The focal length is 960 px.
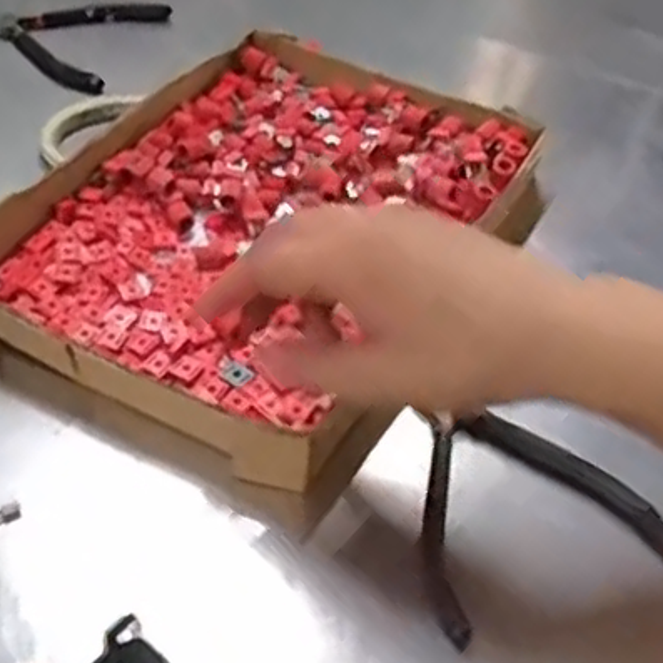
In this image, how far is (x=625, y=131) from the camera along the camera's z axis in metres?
0.673

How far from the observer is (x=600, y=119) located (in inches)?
26.55

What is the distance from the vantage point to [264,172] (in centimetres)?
58.6

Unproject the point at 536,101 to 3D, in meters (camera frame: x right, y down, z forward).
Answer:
(0.140, -0.158, 0.669)

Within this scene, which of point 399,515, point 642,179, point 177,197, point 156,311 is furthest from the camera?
point 642,179

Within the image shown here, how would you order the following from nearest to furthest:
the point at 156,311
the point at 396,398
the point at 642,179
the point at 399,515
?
the point at 396,398, the point at 399,515, the point at 156,311, the point at 642,179

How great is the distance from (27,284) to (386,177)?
0.223 metres

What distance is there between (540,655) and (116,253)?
12.04 inches

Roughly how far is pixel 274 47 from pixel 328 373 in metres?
0.369

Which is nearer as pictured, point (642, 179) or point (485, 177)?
point (485, 177)

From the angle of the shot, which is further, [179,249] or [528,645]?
[179,249]

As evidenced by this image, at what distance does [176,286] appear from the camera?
52.1 centimetres

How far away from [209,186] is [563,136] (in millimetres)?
243

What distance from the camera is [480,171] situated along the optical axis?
586 mm

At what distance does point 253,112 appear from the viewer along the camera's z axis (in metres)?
0.631

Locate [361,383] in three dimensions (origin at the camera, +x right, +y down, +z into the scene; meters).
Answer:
(0.012, 0.020, 0.379)

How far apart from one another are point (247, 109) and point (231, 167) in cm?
7.1

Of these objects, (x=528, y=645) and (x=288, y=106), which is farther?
(x=288, y=106)

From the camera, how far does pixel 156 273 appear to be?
53.2cm

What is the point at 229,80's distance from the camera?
643mm

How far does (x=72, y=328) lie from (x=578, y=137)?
36.6 centimetres

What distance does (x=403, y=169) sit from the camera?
585mm

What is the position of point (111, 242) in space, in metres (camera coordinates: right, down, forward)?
(-0.126, -0.051, 0.539)
